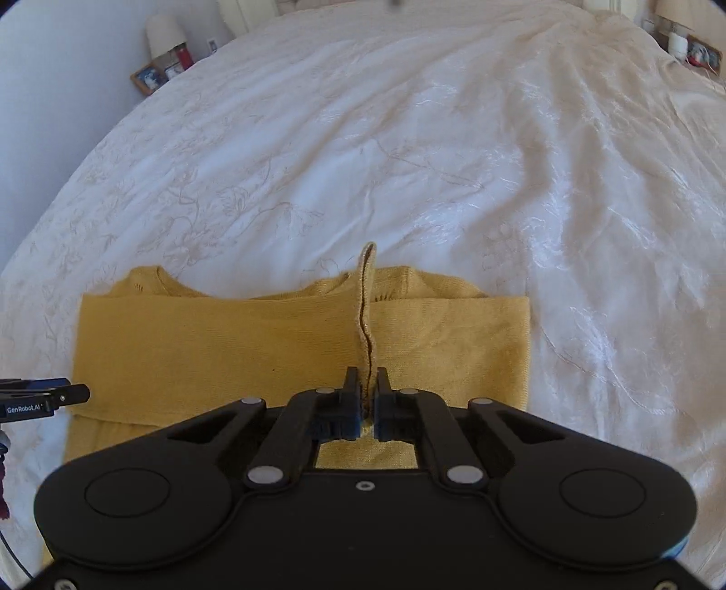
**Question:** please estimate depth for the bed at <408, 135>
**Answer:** 33.9 centimetres.

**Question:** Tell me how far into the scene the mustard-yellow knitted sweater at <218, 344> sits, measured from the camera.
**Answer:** 23.4 centimetres.

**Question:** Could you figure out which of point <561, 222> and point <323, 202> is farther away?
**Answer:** Point <323, 202>.

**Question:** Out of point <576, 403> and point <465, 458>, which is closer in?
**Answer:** Point <465, 458>.

